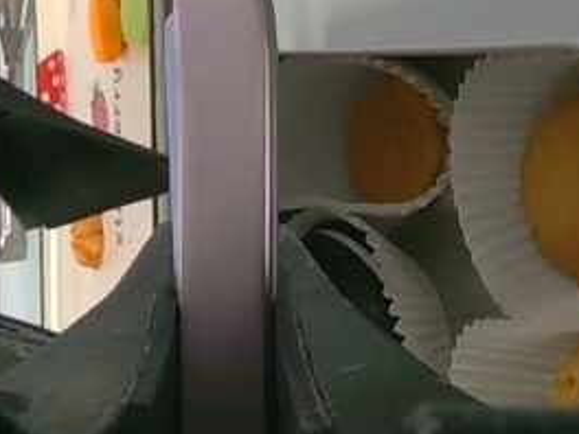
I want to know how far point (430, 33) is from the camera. The distance between the lens and point (430, 33) is 10.0 in.
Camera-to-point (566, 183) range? From the viewpoint of this photo, point (566, 183) is 7.7 in away.
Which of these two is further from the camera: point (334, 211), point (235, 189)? Of the two, point (334, 211) and point (235, 189), the farther is point (334, 211).
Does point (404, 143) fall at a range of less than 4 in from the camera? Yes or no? No.
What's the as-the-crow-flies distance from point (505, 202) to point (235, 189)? The segment joining point (505, 202) and point (235, 189) has a length of 4.8 in.
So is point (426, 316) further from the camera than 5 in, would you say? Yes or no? Yes.
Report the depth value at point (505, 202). The distance from the camera to point (505, 202) is 8.3 in.
